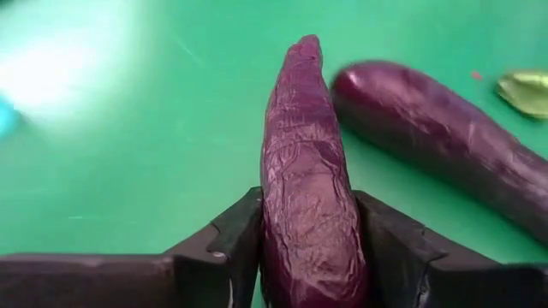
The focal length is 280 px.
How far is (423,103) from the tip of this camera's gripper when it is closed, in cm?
8.1

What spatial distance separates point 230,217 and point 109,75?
190mm

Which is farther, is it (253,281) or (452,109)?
(452,109)

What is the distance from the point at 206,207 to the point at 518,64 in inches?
9.53

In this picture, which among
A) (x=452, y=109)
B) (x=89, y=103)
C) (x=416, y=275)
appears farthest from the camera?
(x=89, y=103)

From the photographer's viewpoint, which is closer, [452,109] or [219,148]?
[452,109]

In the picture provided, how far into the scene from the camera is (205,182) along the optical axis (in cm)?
16.1

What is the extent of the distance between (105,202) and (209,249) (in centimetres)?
12.6

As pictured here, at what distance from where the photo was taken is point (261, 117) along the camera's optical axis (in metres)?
0.184

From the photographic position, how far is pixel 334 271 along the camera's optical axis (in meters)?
0.074

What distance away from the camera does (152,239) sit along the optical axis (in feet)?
0.476

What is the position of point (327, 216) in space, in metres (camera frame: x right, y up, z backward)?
(0.015, -0.018, -0.081)

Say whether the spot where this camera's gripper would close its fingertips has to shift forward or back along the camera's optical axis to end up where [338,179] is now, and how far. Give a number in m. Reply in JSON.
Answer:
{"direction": "back", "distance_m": 0.021}

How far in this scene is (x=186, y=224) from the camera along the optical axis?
148 mm

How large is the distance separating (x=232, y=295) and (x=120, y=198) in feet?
0.395

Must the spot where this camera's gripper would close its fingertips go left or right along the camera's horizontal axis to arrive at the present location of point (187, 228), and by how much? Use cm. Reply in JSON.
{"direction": "left", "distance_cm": 5.7}

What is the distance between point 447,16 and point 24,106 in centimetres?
33.9

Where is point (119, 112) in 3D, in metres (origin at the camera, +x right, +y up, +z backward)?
(-0.108, 0.031, -0.190)

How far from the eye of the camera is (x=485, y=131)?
0.423ft

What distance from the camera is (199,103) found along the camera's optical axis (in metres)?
0.192

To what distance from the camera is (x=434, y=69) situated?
7.97 inches

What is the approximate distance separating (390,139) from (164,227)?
0.130m

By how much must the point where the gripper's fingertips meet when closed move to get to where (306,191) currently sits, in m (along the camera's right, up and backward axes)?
(-0.001, 0.008, 0.024)

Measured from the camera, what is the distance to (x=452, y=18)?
233mm

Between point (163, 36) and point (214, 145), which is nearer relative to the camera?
point (214, 145)

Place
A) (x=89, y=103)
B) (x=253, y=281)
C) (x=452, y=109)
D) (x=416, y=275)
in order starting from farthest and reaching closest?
(x=89, y=103), (x=452, y=109), (x=253, y=281), (x=416, y=275)

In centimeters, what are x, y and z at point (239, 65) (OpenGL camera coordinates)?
(-2.8, 7.0, -21.1)
